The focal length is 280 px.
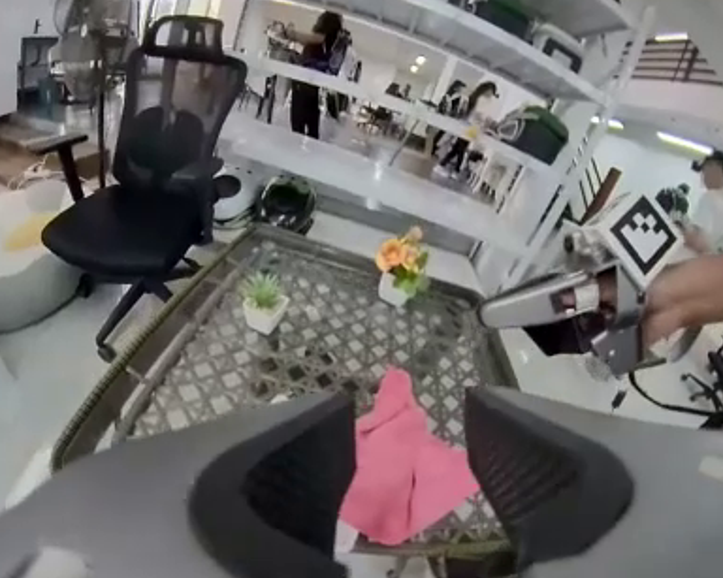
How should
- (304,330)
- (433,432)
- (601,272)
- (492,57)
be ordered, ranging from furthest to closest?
1. (492,57)
2. (304,330)
3. (433,432)
4. (601,272)

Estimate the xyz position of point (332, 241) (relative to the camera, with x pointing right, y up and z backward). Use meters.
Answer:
(-0.174, 0.275, -1.645)

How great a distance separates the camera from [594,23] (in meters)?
0.746

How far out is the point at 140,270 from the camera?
2.487 ft

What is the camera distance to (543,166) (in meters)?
1.057

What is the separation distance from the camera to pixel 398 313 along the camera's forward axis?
589 mm

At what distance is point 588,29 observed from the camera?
0.831 m

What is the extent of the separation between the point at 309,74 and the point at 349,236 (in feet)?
3.225

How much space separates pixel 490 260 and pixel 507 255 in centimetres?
15.7

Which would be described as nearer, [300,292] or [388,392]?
[388,392]

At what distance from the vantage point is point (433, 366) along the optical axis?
0.500m

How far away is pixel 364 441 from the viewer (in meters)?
0.330

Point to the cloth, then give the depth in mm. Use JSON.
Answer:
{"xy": [401, 464], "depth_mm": 318}

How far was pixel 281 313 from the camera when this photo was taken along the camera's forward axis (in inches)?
18.01

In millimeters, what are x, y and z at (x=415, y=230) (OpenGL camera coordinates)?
(107, 118, -551)

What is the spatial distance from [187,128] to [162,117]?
0.117 m

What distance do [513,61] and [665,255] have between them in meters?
1.403

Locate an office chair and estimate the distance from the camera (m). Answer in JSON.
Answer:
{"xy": [144, 200], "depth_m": 0.934}

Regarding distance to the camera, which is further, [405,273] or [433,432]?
[405,273]
